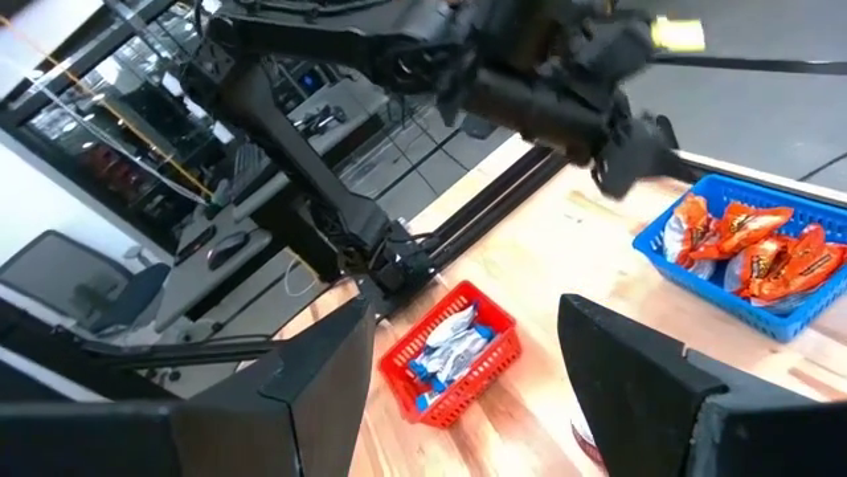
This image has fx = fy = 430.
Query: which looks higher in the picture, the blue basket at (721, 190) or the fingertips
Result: The blue basket at (721, 190)
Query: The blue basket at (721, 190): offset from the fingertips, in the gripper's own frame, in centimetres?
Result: Right 28.2 cm, down 5.1 cm and forward 32.8 cm
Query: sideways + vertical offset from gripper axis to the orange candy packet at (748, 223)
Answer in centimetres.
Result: Right 27.2 cm and down 6.6 cm
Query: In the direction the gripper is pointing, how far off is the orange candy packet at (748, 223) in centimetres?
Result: 26.8 cm
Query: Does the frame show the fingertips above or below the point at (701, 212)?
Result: Below
